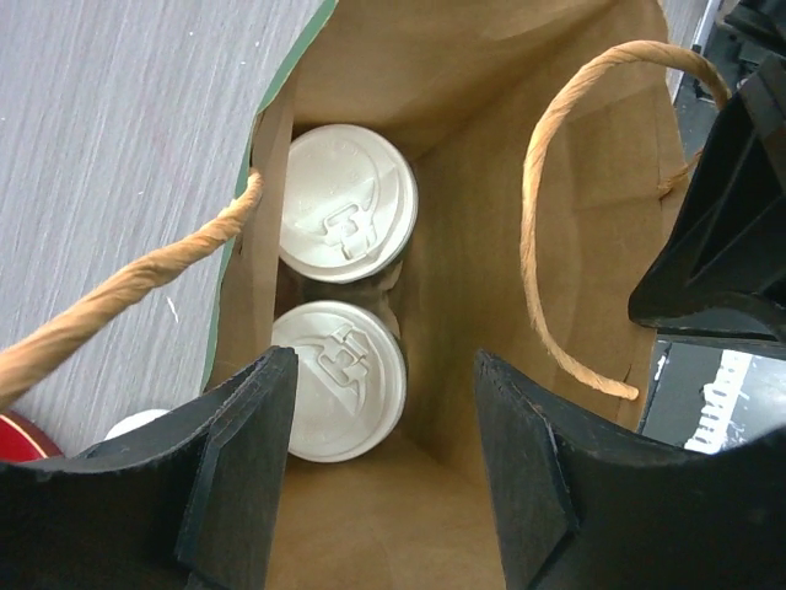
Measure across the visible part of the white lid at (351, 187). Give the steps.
True size ≈ 8.5 cm
Opposite edges: (343, 282), (357, 126)
Size in pixels = √((357 − 343)² + (282 − 126)²) = 157 px
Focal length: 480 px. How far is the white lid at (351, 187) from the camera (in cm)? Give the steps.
Distance = focal length × true size / size in pixels = 480 × 8.5 / 157 = 26.0 cm
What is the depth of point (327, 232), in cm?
25.8
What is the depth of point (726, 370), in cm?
41.1
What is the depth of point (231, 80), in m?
0.440
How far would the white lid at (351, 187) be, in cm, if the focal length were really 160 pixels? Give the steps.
Distance = focal length × true size / size in pixels = 160 × 8.5 / 157 = 8.7 cm
